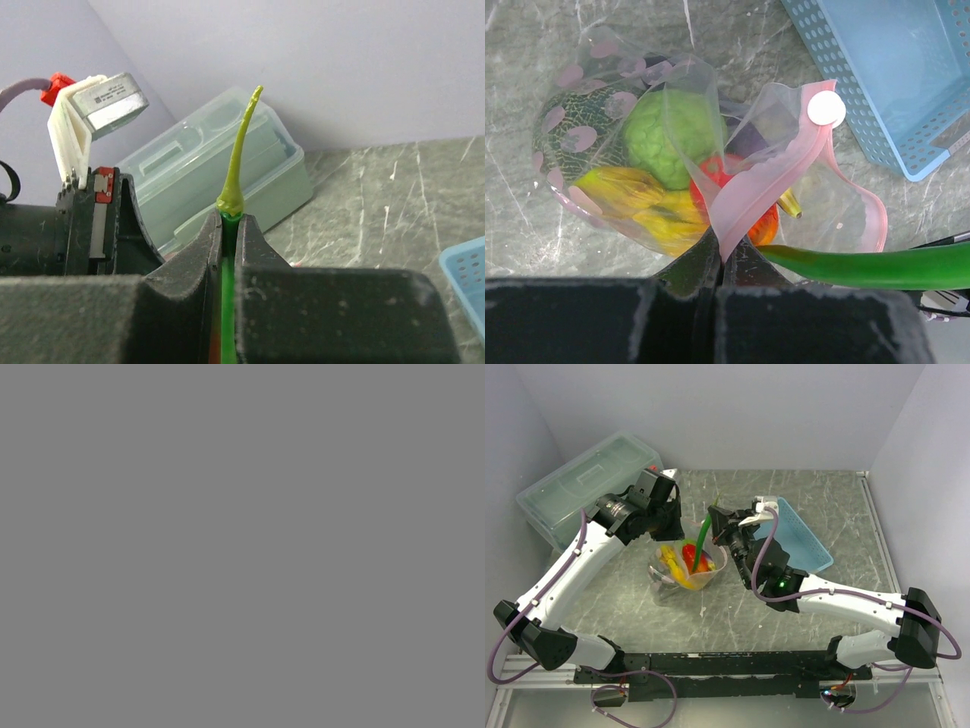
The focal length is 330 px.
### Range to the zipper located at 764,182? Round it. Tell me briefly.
Around 13 centimeters.

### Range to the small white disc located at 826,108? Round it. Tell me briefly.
Around 14 centimeters.

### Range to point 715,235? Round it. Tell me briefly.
Around 12 centimeters.

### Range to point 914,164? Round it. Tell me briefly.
Around 39 centimeters.

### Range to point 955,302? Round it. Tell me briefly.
Around 55 centimeters.

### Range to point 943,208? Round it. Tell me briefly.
Around 51 centimeters.

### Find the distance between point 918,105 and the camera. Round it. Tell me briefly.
Approximately 45 centimeters.

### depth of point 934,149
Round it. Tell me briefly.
39 centimeters or so.

